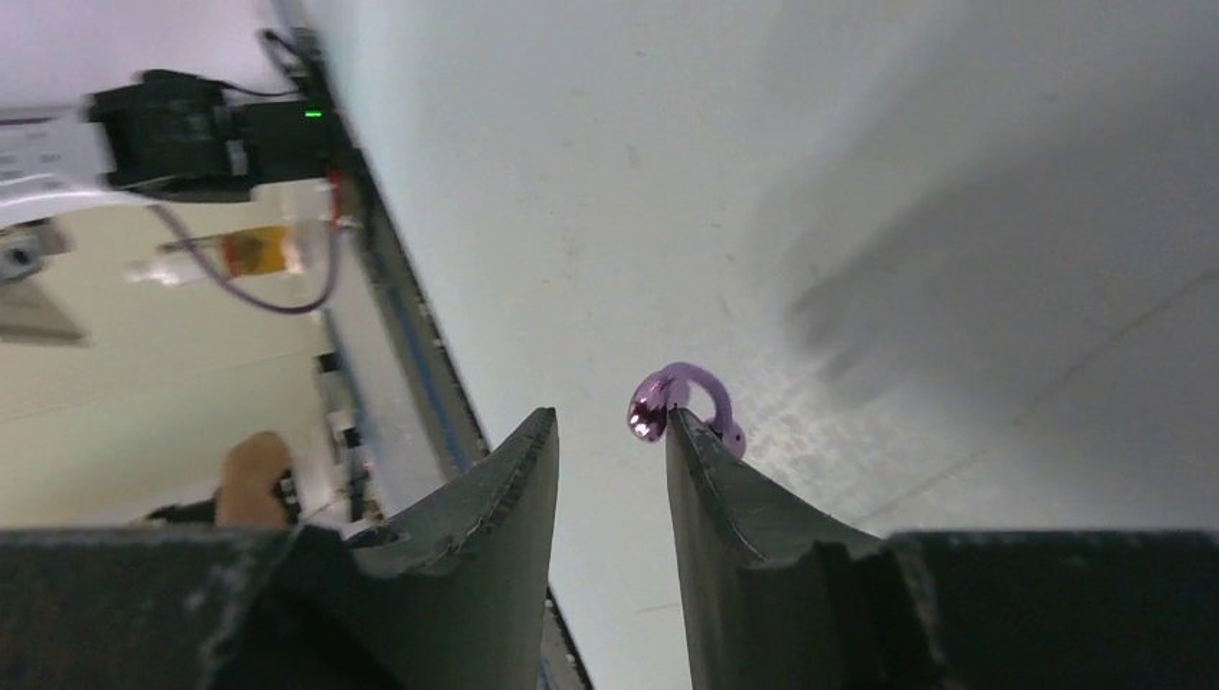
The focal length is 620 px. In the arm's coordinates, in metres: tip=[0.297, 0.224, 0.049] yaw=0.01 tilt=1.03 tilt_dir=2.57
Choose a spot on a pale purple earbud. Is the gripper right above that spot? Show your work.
Pale purple earbud: at (661, 394)
Going straight down, the gripper lands at: (734, 375)
Offset right in the image ≈ 0.008 m, ignoring height (the point only appears left of the landing spot because of the viewpoint)
Offset up in the image ≈ 0.008 m, ignoring height (the point only appears below the landing spot because of the viewpoint)
Image right, in the arm's axes = (cos(yaw), sin(yaw)) = (cos(0.01), sin(0.01)) = (1.000, 0.010)
Image up, in the arm's axes = (-sin(yaw), cos(yaw)) = (-0.010, 1.000)
Move = offset right × image right + offset up × image up = 0.008 × (1.000, 0.010) + 0.008 × (-0.010, 1.000) = (0.008, 0.008) m
New position = tip + move = (0.297, 0.224) + (0.008, 0.008) = (0.305, 0.232) m
Length of the move = √(0.008² + 0.008²) = 0.011 m
Lined up (within 0.02 m)? 0.011 < 0.02, so yes
